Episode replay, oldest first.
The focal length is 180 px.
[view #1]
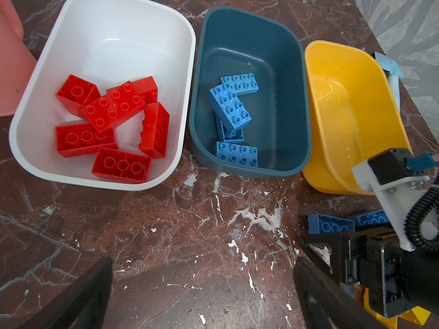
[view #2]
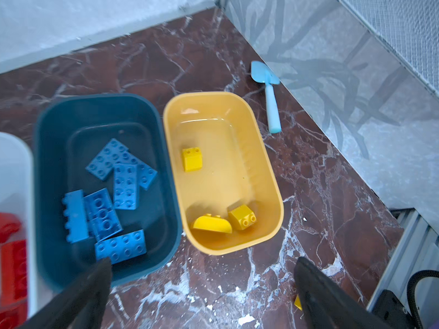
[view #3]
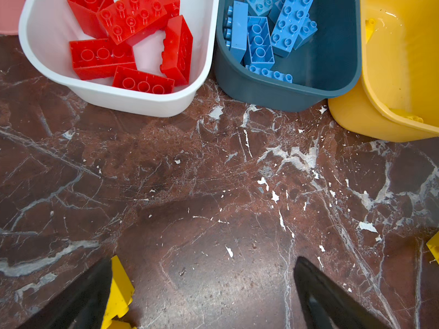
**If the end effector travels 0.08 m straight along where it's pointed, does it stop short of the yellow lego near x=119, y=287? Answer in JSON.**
{"estimate": false}

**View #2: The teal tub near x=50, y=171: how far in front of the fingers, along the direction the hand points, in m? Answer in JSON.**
{"estimate_m": 0.159}

